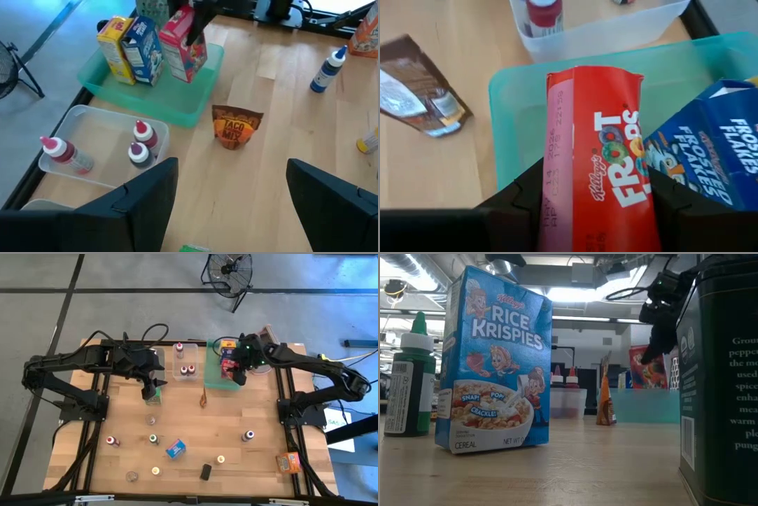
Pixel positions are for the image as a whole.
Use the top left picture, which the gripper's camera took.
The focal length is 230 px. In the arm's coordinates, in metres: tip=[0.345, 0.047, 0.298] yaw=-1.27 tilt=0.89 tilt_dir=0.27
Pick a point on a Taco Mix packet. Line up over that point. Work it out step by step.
Taco Mix packet: at (235, 129)
Where the gripper would land: (211, 234)
Error right in the picture ~ 0.038 m
Error up in the picture ~ 0.157 m
Picture right, in the arm's axes = (cos(yaw), sin(yaw)) = (cos(-1.27), sin(-1.27)) = (0.296, -0.955)
Picture up, in the arm's axes = (-sin(yaw), cos(yaw)) = (0.955, 0.296)
Move = error right * picture right + error up * picture up = 0.038 * (0.296, -0.955) + 0.157 * (0.955, 0.296) = (0.161, 0.010) m
New position = tip + move = (0.345, 0.047) + (0.161, 0.010) = (0.506, 0.057) m
Distance to move = sqrt(0.161**2 + 0.010**2) = 0.161 m
Lined up already (within 0.02 m)? 0.161 >= 0.02, so no
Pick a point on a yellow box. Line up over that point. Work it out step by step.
Yellow box: at (114, 40)
Where the gripper would land: (211, 234)
Error right in the picture ~ -0.178 m
Error up in the picture ~ 0.302 m
Picture right, in the arm's axes = (cos(yaw), sin(yaw)) = (cos(-1.27), sin(-1.27)) = (0.296, -0.955)
Picture up, in the arm's axes = (-sin(yaw), cos(yaw)) = (0.955, 0.296)
Move = error right * picture right + error up * picture up = -0.178 * (0.296, -0.955) + 0.302 * (0.955, 0.296) = (0.236, 0.259) m
New position = tip + move = (0.345, 0.047) + (0.236, 0.259) = (0.581, 0.306) m
Distance to move = sqrt(0.236**2 + 0.259**2) = 0.350 m
Lined up already (within 0.02 m)? 0.350 >= 0.02, so no
